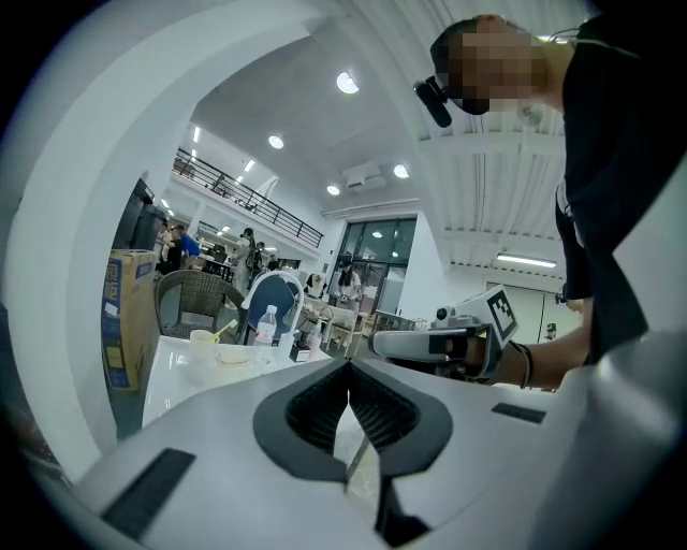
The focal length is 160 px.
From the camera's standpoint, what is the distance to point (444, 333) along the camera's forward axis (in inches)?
5.76

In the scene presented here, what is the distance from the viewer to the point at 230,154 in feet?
13.149

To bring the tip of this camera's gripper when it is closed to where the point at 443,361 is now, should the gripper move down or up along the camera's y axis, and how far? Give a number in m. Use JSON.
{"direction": "down", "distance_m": 0.034}

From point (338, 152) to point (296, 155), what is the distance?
148.6 cm

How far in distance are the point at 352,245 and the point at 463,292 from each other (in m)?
4.501

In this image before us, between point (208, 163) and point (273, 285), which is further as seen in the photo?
point (208, 163)

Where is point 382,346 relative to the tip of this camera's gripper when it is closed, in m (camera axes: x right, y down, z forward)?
(0.029, 0.015, 0.040)

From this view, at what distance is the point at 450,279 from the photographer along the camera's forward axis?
3935mm

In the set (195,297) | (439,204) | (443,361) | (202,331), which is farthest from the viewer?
(439,204)

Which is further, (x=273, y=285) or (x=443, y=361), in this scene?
(x=273, y=285)

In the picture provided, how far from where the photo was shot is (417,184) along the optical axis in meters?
1.718

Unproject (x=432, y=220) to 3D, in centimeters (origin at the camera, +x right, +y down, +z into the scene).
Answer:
(137.1, -88.4, 230.3)

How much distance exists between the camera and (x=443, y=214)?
2.315 metres

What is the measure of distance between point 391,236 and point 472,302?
19.912ft

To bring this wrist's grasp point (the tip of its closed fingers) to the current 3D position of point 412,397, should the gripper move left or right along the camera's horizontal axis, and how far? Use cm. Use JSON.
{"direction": "right", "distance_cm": 2.3}

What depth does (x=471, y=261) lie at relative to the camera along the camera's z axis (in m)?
3.460

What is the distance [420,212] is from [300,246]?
4.829m

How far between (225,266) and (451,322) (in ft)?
13.451

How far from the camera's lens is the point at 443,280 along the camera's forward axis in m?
4.024

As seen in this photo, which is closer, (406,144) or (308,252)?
(406,144)

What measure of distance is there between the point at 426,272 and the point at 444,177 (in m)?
3.122

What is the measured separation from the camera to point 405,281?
15.225 ft

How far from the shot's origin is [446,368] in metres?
0.166

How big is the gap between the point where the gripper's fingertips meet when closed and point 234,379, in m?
0.499

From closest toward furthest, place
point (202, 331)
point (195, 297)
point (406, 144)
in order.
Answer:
point (202, 331) < point (195, 297) < point (406, 144)

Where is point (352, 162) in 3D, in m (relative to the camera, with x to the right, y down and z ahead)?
(0.244, -3.565, 4.457)

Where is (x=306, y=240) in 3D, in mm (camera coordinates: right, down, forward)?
(-1698, -1632, 6994)
